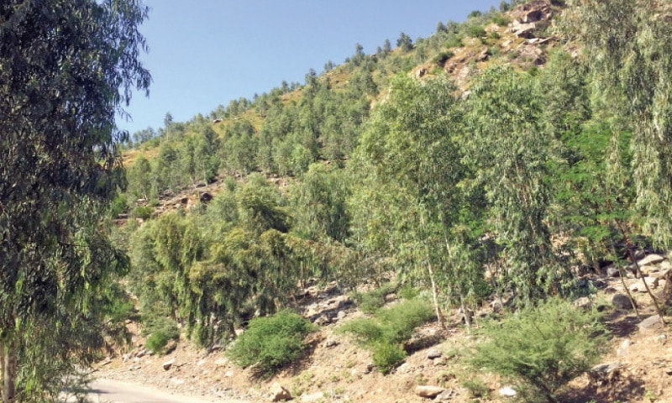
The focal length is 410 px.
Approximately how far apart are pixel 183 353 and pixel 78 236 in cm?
2304

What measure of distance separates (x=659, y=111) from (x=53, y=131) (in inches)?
586

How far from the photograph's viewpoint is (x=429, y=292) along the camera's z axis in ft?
62.9

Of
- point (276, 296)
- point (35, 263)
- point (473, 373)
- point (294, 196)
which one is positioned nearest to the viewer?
point (35, 263)

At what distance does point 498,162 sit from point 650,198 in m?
4.49

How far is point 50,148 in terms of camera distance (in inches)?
313

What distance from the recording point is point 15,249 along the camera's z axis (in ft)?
24.4

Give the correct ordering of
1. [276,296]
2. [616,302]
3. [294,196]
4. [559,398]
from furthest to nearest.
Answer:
[294,196], [276,296], [616,302], [559,398]

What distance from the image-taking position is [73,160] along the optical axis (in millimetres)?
8031

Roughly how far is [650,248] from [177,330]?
32.2 m

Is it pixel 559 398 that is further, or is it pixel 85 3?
pixel 559 398

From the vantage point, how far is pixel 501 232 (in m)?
15.0

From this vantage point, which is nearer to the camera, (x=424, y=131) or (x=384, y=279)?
(x=424, y=131)

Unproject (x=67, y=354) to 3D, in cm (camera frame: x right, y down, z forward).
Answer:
(-786, 449, 1195)

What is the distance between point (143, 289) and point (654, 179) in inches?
1454

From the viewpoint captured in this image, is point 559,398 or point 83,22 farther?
point 559,398

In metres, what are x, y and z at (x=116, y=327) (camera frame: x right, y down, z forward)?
(-9.63, 5.51, 17.89)

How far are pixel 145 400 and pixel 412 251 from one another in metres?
15.4

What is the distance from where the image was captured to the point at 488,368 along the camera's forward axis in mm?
10953

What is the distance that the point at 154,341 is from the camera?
3112 centimetres

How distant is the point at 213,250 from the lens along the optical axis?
82.7 feet

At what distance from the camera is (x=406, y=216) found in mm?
17516

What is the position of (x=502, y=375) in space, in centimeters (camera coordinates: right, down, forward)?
(447, 467, 1093)
